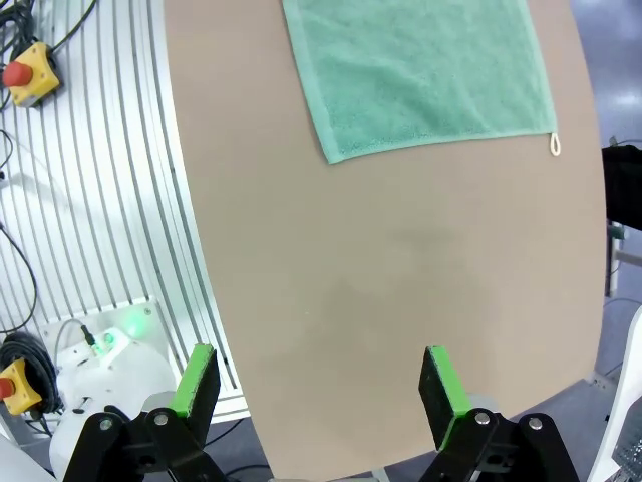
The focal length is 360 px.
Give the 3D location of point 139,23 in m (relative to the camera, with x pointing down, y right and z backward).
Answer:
(-0.345, -0.281, -0.431)

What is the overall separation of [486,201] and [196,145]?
1.138 ft

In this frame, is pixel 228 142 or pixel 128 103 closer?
pixel 228 142

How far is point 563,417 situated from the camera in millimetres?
1730

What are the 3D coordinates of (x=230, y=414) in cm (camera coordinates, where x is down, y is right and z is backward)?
(28.2, -15.8, -56.3)

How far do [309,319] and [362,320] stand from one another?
0.063m

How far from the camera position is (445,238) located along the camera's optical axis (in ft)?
1.380

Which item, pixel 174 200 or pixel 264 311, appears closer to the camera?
pixel 264 311

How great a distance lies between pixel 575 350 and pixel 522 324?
0.166 metres

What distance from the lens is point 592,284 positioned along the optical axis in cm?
48.5

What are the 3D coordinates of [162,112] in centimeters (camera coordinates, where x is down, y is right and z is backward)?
(-19.6, -23.3, -46.6)

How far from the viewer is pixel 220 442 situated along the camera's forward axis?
139.8 centimetres

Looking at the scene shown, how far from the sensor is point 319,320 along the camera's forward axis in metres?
0.413

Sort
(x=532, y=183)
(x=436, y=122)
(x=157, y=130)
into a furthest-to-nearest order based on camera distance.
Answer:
1. (x=157, y=130)
2. (x=532, y=183)
3. (x=436, y=122)

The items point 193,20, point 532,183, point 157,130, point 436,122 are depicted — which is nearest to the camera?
point 193,20

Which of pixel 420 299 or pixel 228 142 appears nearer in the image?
pixel 228 142

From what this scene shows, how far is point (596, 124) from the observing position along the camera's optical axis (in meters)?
0.435

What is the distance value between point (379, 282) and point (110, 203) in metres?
0.401

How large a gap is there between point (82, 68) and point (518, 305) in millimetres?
744

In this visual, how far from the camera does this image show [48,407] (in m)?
0.478

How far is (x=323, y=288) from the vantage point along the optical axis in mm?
407

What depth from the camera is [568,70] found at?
1.351ft
